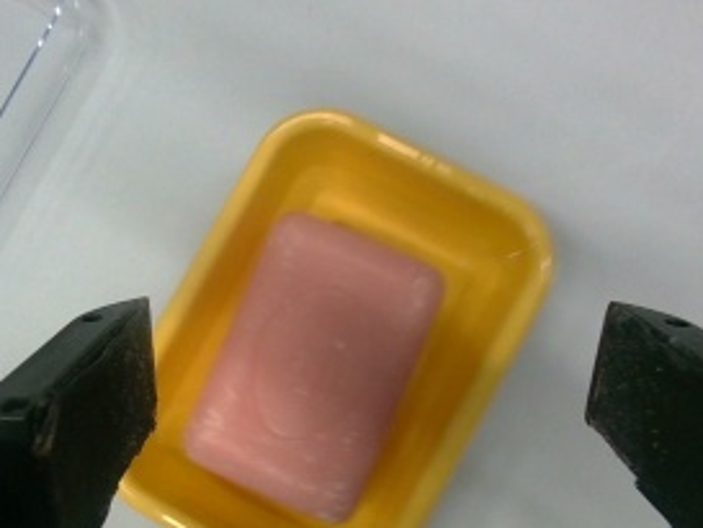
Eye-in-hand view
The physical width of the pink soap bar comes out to 4.8 centimeters.
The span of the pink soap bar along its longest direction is 7.4 centimeters.
